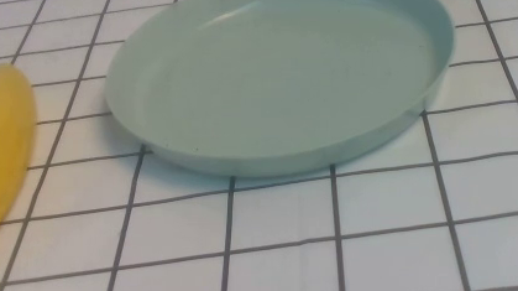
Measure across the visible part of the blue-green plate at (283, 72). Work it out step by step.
True size ≈ 18.3 cm
Edges: (106, 100), (452, 46)
Apparent size = sqrt((452 - 106)^2 + (100 - 46)^2) = 350 px
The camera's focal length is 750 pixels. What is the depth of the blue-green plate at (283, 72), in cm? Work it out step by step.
Depth = focal length * true size / apparent size = 750 * 18.3 / 350 = 39.2 cm
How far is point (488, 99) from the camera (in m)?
0.39
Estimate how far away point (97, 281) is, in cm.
32.2
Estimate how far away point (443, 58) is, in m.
0.40
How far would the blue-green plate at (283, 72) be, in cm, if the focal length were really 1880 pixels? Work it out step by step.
Depth = focal length * true size / apparent size = 1880 * 18.3 / 350 = 98.3 cm
